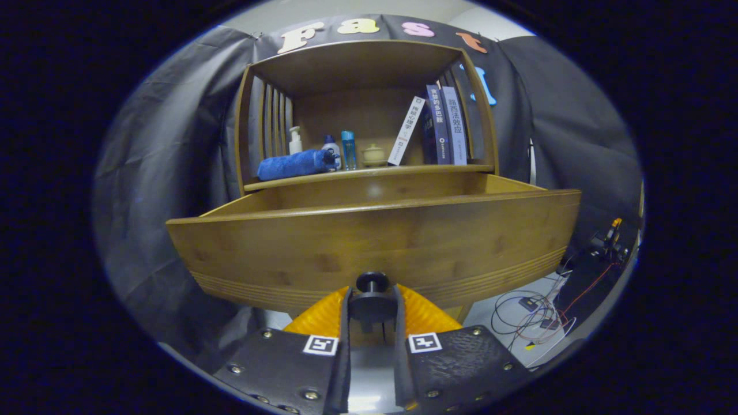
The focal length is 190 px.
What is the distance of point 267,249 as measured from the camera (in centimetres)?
14.3

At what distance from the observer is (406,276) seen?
0.494ft

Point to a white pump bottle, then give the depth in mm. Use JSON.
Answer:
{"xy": [295, 140], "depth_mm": 540}

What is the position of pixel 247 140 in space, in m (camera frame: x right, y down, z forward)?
(-0.290, -0.198, 0.330)

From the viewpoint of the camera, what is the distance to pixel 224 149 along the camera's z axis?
1.933ft

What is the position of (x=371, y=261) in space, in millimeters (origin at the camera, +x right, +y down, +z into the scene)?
(-2, 43, 145)

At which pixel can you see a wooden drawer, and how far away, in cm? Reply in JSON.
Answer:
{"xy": [375, 242], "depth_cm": 14.0}

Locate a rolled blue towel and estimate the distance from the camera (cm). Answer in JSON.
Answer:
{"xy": [294, 163], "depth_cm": 37.1}

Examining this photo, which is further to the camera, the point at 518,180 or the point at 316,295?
the point at 518,180

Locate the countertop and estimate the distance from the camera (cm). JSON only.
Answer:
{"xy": [403, 170], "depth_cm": 33.7}

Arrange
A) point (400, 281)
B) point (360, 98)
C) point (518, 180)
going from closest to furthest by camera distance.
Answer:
1. point (400, 281)
2. point (360, 98)
3. point (518, 180)

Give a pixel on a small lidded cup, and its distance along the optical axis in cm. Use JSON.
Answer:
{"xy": [373, 154], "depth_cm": 56.1}

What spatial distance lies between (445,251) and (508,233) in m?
0.066

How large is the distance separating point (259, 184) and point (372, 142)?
1.483 ft

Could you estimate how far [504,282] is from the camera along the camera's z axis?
15.8 centimetres

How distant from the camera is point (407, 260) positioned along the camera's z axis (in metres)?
0.145

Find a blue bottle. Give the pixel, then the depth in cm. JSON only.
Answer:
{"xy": [348, 149], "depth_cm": 57.2}

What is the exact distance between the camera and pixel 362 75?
1.475ft

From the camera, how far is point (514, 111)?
61.8 cm

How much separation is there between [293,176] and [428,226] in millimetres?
344

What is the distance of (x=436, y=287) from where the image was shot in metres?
0.155

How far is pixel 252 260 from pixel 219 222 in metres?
0.053
